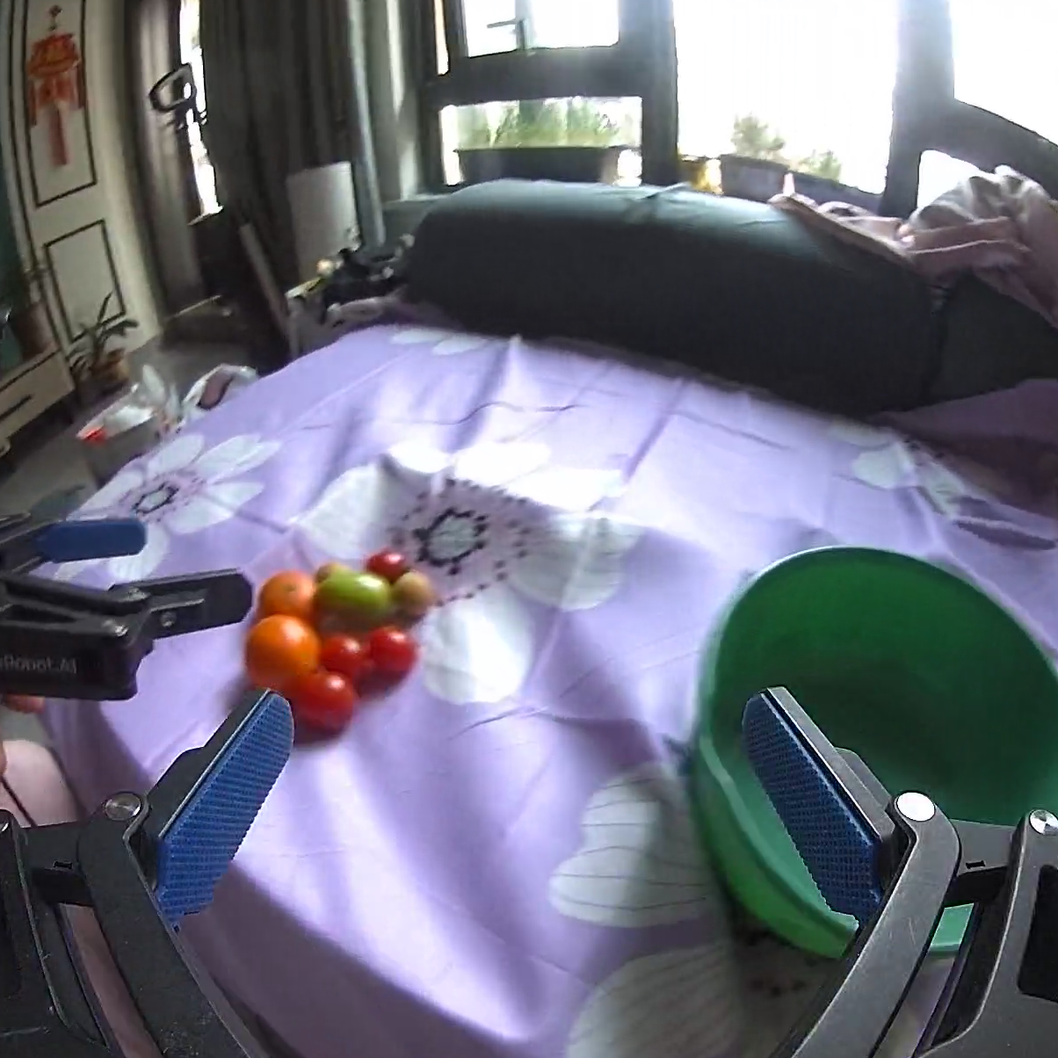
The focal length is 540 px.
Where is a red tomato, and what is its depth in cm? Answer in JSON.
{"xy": [393, 651], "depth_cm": 28.5}
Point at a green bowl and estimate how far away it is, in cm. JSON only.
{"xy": [896, 655], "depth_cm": 24.7}
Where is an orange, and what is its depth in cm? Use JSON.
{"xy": [281, 647], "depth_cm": 26.0}
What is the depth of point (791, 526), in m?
0.363
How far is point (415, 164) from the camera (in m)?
1.247
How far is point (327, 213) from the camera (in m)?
1.080
